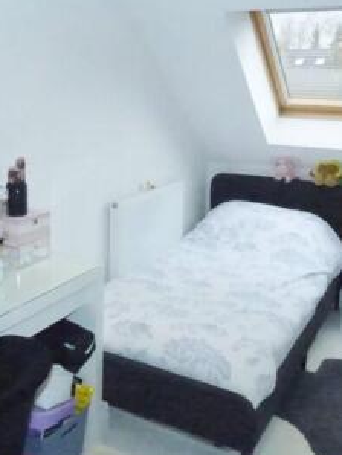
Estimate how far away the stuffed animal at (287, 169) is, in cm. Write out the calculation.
Opposite edges: (273, 169), (301, 169)
Actual span ≈ 19.9 cm
Span in the image = 301 - 273 = 28 px
Focal length ≈ 510 px
Distance from the camera = focal length × actual span / span in the image = 510 × 19.9 / 28 = 362.5 cm
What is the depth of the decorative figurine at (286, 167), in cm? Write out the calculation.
Opposite edges: (273, 168), (303, 168)
Actual span ≈ 20.9 cm
Span in the image = 303 - 273 = 30 px
Distance from the camera = focal length × actual span / span in the image = 510 × 20.9 / 30 = 355.3 cm
